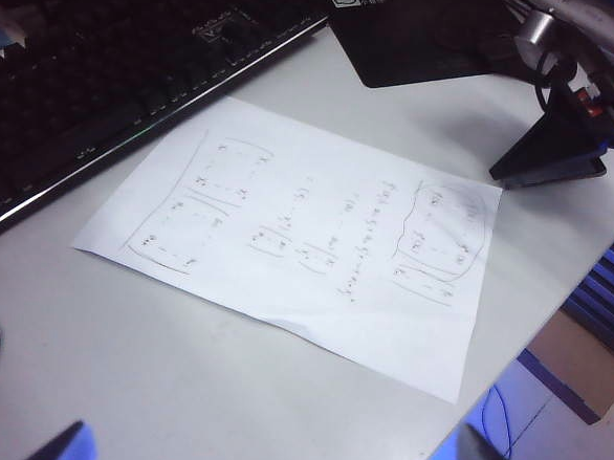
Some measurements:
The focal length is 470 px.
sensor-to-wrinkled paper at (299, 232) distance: 38.2cm
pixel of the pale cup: Can't see any pale cup
